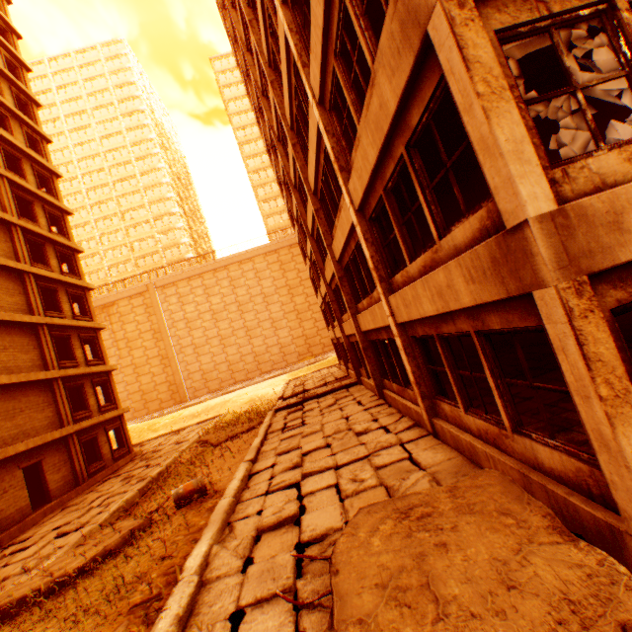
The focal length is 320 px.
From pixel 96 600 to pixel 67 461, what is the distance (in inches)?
600

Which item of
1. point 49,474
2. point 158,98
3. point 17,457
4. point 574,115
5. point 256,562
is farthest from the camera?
point 158,98

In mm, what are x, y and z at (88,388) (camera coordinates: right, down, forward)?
(-14215, 4533, 19734)

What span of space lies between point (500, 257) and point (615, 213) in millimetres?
983

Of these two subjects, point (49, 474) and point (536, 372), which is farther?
point (49, 474)

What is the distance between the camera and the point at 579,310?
9.36 ft

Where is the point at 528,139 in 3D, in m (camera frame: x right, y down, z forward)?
(2.01, -1.67, 2.99)

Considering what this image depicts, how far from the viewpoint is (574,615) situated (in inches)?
92.0

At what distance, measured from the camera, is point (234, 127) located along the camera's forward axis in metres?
59.9

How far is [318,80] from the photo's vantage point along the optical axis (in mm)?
7535

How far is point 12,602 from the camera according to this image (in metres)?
5.95

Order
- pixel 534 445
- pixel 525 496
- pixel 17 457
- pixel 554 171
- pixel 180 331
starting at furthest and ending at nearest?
pixel 180 331 > pixel 17 457 > pixel 534 445 > pixel 525 496 > pixel 554 171

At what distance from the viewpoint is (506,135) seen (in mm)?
2986

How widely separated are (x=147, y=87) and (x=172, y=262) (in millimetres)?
41523

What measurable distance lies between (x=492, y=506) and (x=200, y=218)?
83.3m

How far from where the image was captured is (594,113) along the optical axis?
7633 millimetres

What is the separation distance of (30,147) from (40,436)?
21595 millimetres

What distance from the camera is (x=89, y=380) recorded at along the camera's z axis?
20047 millimetres

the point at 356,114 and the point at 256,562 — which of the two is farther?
the point at 356,114

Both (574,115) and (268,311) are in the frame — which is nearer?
(574,115)

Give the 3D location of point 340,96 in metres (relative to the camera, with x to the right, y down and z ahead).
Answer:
(0.65, -5.94, 8.55)

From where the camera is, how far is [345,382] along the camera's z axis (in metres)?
19.0

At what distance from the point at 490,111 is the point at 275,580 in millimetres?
6148
